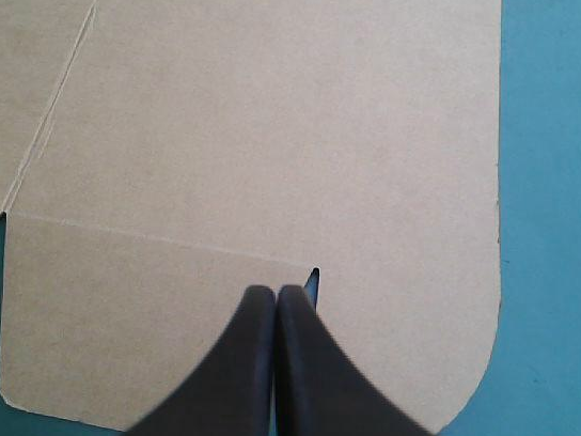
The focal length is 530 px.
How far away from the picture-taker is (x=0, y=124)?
31.5 cm

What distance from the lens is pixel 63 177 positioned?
0.307 metres

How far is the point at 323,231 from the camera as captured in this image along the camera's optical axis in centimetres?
30.8

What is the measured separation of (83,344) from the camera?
0.277 meters

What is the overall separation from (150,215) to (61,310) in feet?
0.224

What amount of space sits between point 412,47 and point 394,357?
20.4 cm

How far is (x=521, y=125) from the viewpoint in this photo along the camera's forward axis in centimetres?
34.2

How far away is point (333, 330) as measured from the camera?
0.289 meters

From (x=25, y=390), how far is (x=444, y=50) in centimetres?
32.4

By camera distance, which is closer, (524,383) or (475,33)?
(524,383)

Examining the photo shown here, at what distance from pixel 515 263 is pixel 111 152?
0.245m

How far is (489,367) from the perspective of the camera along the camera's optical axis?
0.290 meters

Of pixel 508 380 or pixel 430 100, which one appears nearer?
pixel 508 380

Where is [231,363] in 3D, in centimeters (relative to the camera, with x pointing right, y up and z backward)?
(-1.0, -2.3, -8.6)

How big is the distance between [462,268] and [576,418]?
9.1 centimetres

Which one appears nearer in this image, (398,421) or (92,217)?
(398,421)

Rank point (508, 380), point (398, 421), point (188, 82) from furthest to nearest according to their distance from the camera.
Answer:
point (188, 82), point (508, 380), point (398, 421)

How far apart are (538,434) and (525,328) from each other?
0.171 feet

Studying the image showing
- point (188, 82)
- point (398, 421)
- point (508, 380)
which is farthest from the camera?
point (188, 82)

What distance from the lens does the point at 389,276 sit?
0.302 m

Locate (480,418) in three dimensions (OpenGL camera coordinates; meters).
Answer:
(0.096, -0.101, -0.281)

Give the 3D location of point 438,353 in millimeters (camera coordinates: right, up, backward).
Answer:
(78, -71, -290)

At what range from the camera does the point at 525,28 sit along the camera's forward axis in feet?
1.212
